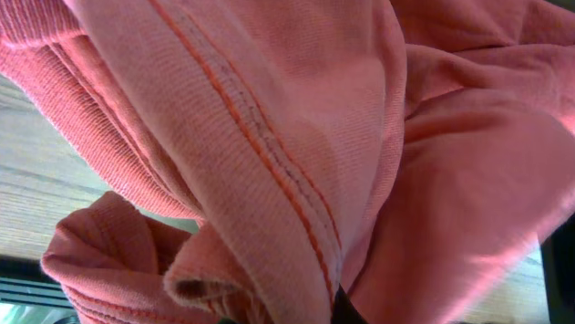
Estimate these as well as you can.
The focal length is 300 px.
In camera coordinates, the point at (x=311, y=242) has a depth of seven centimetres.
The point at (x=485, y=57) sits sixteen centimetres from the camera.
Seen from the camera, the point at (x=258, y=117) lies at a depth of seven centimetres.
